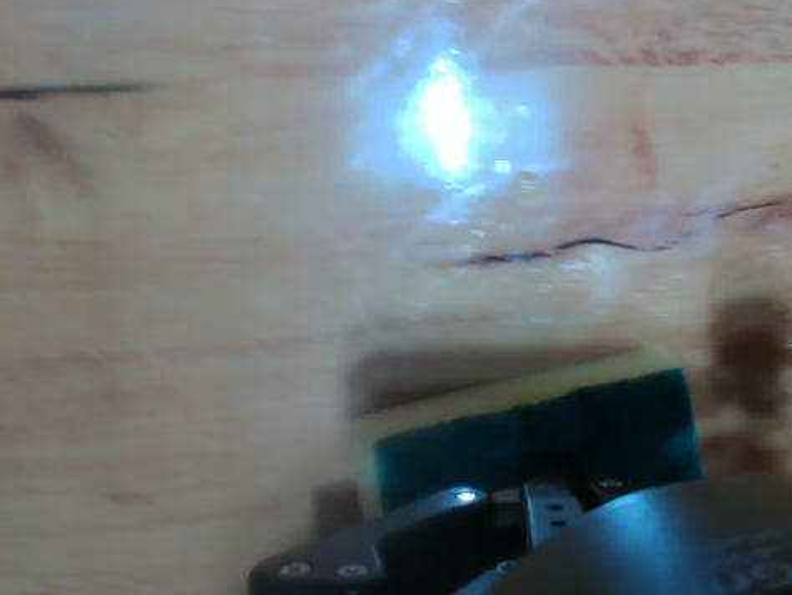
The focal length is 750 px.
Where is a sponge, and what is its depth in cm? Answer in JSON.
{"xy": [599, 413], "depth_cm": 20.1}
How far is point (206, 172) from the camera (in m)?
0.231
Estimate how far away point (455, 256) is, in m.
0.233
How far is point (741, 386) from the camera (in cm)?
23.6
